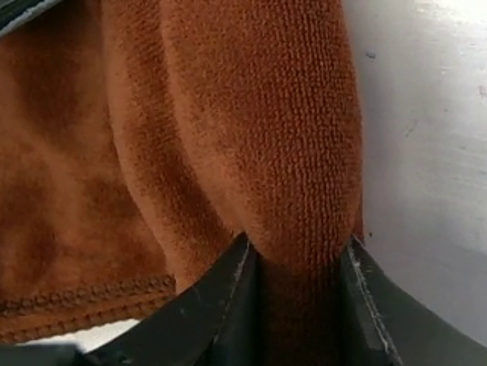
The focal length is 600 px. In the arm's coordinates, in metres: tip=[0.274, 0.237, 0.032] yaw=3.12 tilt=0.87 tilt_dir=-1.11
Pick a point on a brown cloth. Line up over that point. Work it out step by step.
Brown cloth: pixel (173, 114)
Where the gripper would land: (345, 227)
Error right in the picture ≈ -0.025 m
Error up in the picture ≈ 0.033 m
Picture right, in the arm's axes = (cos(yaw), sin(yaw)) = (cos(3.12), sin(3.12)) = (-1.000, 0.022)
Picture up, in the arm's axes = (-sin(yaw), cos(yaw)) = (-0.022, -1.000)
Move = error right × picture right + error up × picture up = -0.025 × (-1.000, 0.022) + 0.033 × (-0.022, -1.000) = (0.024, -0.034) m
Target = tip + move = (0.274, 0.237) + (0.024, -0.034) = (0.298, 0.203) m
Length of the move = √(0.024² + (-0.034)²) = 0.042 m
Lined up already (within 0.02 m)? 0.042 ≥ 0.02, so no
